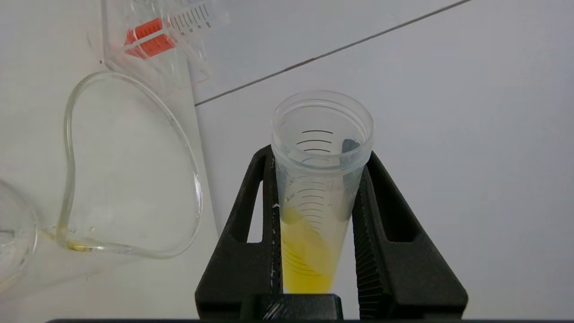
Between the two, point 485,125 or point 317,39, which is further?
point 317,39

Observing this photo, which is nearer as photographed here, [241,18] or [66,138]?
[66,138]

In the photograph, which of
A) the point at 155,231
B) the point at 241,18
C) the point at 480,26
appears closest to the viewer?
the point at 155,231

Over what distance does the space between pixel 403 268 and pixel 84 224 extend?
21.4 cm

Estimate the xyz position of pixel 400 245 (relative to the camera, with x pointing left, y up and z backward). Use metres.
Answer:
(-0.031, -0.022, -0.081)

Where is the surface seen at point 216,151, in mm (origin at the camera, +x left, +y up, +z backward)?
(106, 20, -427)

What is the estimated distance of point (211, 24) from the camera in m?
0.278

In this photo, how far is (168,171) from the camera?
32.4cm

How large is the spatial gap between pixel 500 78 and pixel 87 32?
452 millimetres

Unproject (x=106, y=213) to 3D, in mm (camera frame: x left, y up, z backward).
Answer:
(140, -37, -222)

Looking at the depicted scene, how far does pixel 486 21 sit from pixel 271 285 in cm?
45.0

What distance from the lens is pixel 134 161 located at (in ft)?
0.900

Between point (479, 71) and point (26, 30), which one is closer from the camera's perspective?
point (26, 30)

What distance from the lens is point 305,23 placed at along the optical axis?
0.441 metres

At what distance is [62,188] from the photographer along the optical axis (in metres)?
0.194

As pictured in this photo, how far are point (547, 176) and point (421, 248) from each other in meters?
0.346

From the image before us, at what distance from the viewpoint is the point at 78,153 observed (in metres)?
0.215

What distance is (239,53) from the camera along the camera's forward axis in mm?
457

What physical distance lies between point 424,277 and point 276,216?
0.046m

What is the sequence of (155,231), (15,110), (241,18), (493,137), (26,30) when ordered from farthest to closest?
(241,18)
(493,137)
(155,231)
(26,30)
(15,110)

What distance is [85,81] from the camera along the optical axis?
0.244 metres

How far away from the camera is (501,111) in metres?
0.346
